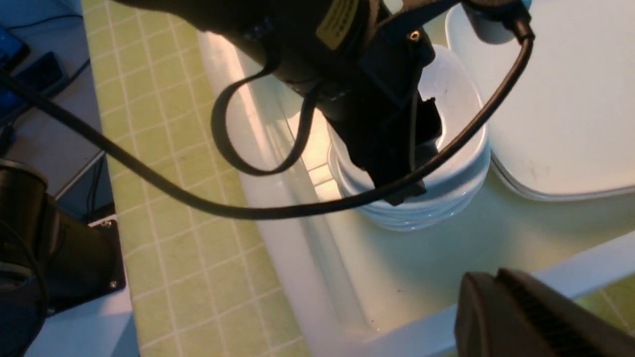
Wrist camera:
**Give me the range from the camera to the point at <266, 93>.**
Looks like 45.2 centimetres.

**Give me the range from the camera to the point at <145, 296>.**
Looks like 45.1 centimetres.

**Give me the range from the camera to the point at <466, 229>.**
Looks like 41.1 centimetres.

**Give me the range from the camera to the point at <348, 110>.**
Looks like 24.9 centimetres.

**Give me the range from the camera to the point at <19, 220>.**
Looks like 37.4 centimetres.

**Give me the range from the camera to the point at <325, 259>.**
Looks like 34.3 centimetres.

